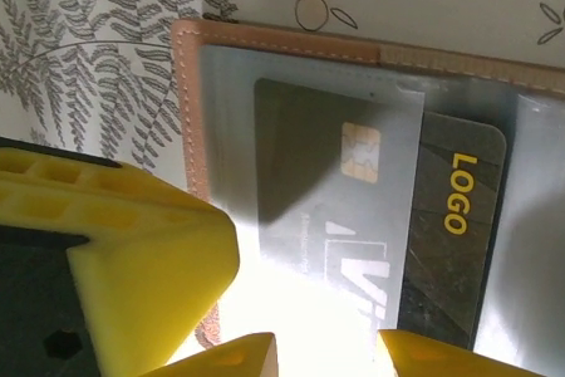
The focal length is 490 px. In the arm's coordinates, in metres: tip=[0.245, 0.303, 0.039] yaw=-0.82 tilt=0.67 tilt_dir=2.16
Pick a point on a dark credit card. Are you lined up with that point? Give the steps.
Dark credit card: pixel (461, 152)
Going straight down, the gripper lands at: (376, 309)
Error right in the image ≈ 0.014 m
Error up in the image ≈ 0.037 m
Image right, in the arm's axes = (cos(yaw), sin(yaw)) = (cos(-0.82), sin(-0.82)) = (0.682, -0.731)
Image up, in the arm's axes = (-sin(yaw), cos(yaw)) = (0.731, 0.682)
Move = error right · image right + error up · image up = 0.014 · (0.682, -0.731) + 0.037 · (0.731, 0.682) = (0.037, 0.015) m
Goal = tip + move = (0.245, 0.303) + (0.037, 0.015) = (0.282, 0.318) m
Length of the move = √(0.037² + 0.015²) = 0.040 m
Lined up (within 0.02 m)? 0.040 ≥ 0.02, so no
